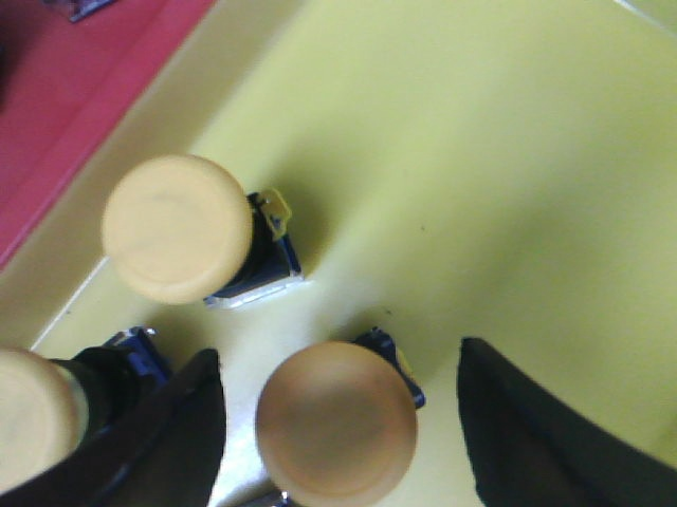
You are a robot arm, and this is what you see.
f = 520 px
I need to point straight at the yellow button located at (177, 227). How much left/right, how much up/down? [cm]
left by 4.1 cm and up by 3.0 cm
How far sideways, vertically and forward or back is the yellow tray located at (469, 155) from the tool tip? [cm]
right by 4.8 cm, up by 3.3 cm and forward by 9.5 cm
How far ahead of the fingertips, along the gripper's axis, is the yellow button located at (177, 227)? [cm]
approximately 2.2 cm
